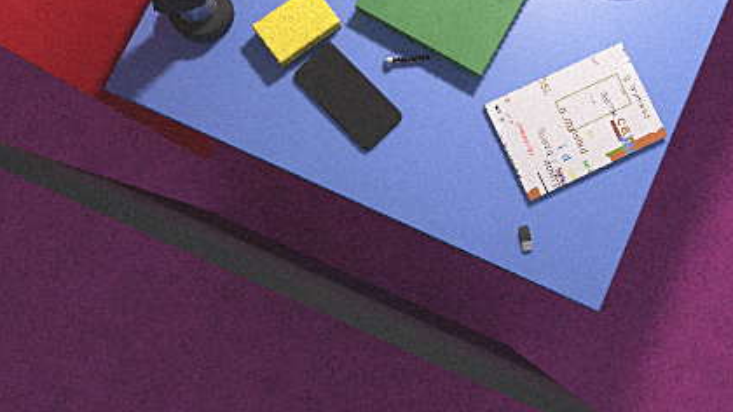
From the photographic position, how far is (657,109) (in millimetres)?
1189

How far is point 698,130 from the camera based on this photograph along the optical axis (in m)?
2.027

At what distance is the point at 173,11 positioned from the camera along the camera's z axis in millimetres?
1099

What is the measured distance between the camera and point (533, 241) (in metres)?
1.186

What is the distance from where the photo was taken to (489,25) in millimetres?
1181

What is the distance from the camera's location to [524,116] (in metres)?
1.189

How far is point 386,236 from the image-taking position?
2.051m

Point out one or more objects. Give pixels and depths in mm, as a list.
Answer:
- book [575,121]: 1185 mm
- sponge [297,27]: 1191 mm

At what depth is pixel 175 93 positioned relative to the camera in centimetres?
122.9
